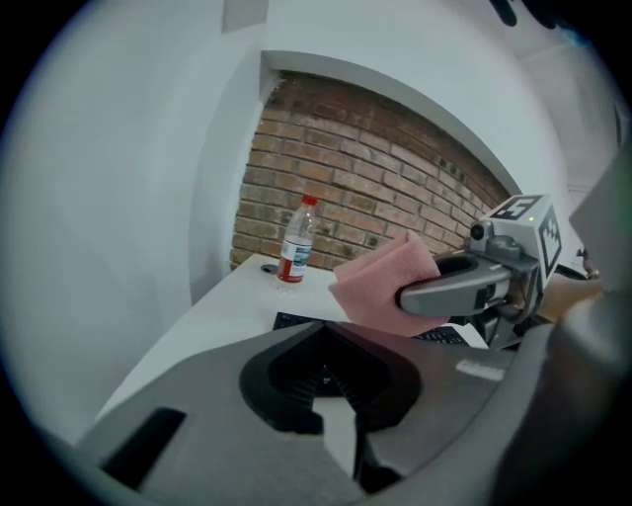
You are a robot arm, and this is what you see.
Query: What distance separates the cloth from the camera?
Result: Around 4.8 inches.
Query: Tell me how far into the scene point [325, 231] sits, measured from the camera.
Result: Around 20.5 inches.
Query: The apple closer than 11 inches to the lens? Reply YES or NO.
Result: This photo doesn't show any apple.
